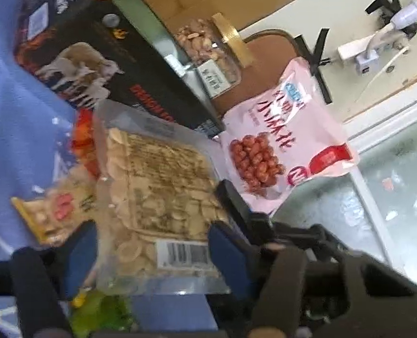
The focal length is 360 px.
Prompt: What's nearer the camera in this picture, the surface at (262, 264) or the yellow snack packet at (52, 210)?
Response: The surface at (262, 264).

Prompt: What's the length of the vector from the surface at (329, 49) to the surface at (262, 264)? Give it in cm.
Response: Around 61.3 cm.

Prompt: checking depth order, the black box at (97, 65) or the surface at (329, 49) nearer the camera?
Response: The black box at (97, 65).

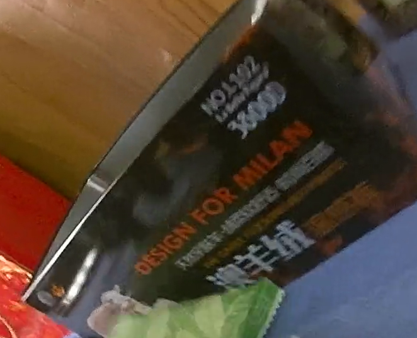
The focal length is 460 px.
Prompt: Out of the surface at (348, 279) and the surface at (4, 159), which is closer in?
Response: The surface at (348, 279).

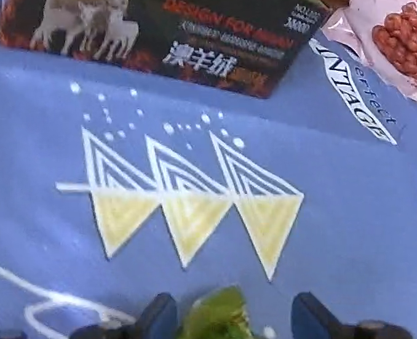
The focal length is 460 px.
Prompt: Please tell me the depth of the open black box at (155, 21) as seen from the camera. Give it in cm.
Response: Around 24.6 cm.

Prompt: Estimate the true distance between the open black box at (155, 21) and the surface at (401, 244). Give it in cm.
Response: Around 21.4 cm.

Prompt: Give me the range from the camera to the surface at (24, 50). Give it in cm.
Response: Around 22.3 cm.

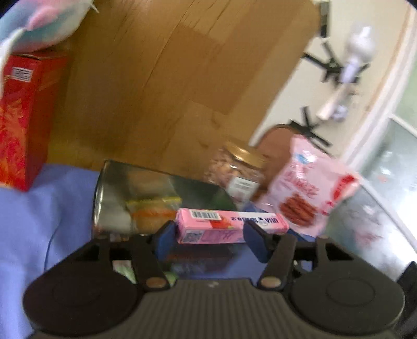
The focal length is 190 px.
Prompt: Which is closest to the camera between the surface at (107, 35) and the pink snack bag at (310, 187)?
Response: The surface at (107, 35).

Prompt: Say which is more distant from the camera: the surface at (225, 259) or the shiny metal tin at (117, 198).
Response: The surface at (225, 259).

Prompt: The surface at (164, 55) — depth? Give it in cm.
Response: Around 25.6 cm.

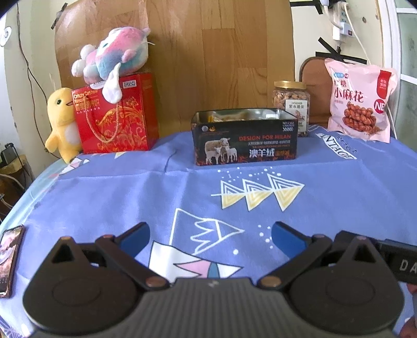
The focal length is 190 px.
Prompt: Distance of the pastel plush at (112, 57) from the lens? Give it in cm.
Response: Around 31.2 cm.

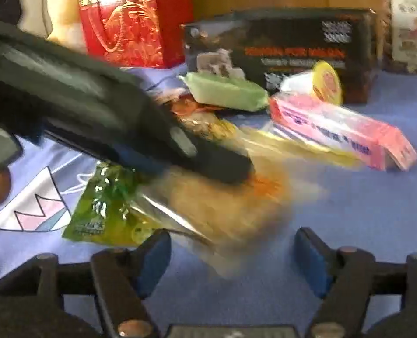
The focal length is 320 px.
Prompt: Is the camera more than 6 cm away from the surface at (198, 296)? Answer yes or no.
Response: Yes.

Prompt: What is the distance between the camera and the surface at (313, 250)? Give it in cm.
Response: Around 10.3 cm.

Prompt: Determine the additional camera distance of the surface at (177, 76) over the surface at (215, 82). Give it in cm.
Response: Around 14.1 cm.

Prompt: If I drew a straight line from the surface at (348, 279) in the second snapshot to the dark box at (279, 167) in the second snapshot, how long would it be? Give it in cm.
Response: Around 4.6 cm.

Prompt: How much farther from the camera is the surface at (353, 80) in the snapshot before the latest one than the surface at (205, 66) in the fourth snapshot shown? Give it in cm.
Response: 8.7 cm.

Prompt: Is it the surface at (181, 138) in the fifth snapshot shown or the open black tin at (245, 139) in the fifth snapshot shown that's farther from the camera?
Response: The surface at (181, 138) in the fifth snapshot shown.

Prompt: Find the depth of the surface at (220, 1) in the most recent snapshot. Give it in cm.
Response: Around 52.1 cm.

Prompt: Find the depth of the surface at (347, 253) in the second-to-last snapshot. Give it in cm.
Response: Around 6.6 cm.

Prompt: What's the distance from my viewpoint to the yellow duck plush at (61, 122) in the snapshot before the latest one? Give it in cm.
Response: Around 38.2 cm.

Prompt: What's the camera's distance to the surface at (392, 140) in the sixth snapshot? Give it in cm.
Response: Around 17.6 cm.

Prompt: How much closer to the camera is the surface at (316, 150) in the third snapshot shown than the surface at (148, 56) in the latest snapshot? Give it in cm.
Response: 20.3 cm.

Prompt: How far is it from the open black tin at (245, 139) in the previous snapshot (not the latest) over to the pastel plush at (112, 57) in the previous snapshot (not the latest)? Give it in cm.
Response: Around 33.2 cm.

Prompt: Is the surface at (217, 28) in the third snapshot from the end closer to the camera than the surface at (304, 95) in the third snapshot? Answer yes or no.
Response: Yes.

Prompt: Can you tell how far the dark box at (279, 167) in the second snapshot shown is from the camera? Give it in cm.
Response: Around 15.5 cm.

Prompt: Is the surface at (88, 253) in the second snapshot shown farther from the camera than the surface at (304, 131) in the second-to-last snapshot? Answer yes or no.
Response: No.

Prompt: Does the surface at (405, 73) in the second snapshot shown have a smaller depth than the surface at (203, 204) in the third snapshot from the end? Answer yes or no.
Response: Yes.

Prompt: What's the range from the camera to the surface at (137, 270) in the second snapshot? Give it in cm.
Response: Around 19.7 cm.

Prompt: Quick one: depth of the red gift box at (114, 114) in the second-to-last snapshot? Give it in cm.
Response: Around 39.9 cm.

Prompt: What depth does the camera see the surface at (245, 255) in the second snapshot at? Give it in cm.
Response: Around 18.1 cm.

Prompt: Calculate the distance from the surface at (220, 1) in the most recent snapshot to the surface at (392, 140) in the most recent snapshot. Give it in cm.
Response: Around 45.3 cm.

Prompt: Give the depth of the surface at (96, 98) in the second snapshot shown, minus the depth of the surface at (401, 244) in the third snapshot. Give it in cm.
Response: 13.1 cm.

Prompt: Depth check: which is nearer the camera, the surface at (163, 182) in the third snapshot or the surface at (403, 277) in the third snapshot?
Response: The surface at (163, 182) in the third snapshot.

